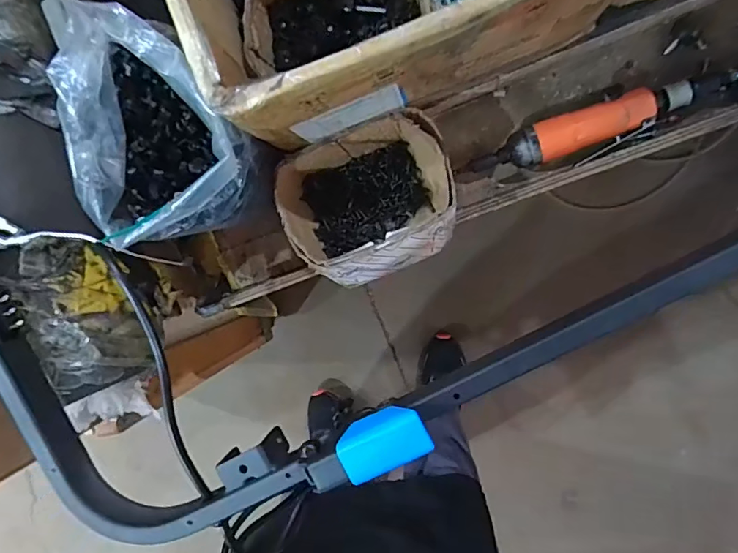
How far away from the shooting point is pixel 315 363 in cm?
127.8

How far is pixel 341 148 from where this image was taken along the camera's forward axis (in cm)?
52.6

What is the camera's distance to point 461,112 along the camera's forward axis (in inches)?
22.14

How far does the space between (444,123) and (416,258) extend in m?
0.17

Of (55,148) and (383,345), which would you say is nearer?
(55,148)

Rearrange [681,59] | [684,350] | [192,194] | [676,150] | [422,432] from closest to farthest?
[422,432]
[192,194]
[681,59]
[676,150]
[684,350]

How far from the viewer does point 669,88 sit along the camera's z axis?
0.50 metres

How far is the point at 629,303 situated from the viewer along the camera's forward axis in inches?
11.62

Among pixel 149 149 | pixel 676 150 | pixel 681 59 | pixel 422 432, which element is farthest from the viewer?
pixel 676 150

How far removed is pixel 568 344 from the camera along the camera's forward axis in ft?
1.00

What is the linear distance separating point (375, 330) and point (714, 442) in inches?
32.60

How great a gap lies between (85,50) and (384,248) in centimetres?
29.3

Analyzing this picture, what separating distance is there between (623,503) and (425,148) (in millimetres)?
1020

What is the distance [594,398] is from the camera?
120.9 centimetres

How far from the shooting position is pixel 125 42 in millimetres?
404

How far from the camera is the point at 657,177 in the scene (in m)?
1.13

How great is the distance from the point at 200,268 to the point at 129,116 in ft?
0.69

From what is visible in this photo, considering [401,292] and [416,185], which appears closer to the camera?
[416,185]

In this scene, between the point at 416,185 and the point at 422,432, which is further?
the point at 416,185

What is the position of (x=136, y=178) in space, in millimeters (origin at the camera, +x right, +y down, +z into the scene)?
(-218, -92, 473)

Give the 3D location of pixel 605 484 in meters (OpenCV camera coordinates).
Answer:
(0.551, 0.486, 1.178)

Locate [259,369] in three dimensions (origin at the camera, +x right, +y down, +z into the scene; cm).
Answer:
(-27.5, 23.4, 126.8)

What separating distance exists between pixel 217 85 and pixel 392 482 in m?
0.83
